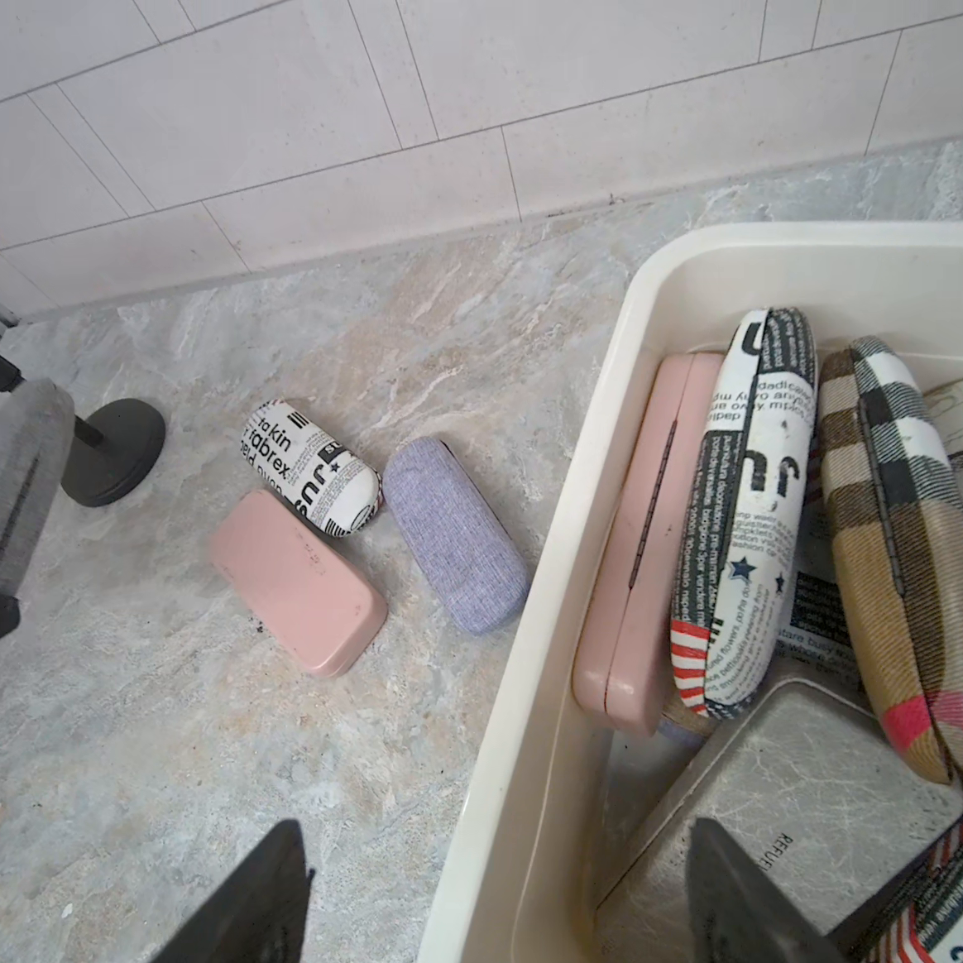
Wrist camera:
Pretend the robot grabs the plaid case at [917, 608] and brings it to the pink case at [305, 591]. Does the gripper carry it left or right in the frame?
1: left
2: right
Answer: 1: left
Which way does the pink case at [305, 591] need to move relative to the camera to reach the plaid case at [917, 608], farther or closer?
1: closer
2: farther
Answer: 1: closer
